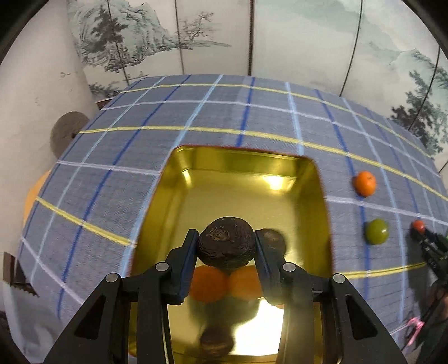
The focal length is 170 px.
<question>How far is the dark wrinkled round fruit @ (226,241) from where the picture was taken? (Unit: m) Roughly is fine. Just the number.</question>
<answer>0.10</answer>
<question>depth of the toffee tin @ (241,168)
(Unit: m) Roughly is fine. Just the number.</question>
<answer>0.22</answer>
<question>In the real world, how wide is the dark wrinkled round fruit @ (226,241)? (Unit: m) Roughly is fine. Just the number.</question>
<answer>0.04</answer>
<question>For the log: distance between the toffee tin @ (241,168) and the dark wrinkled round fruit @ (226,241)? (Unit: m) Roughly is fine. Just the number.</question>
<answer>0.14</answer>
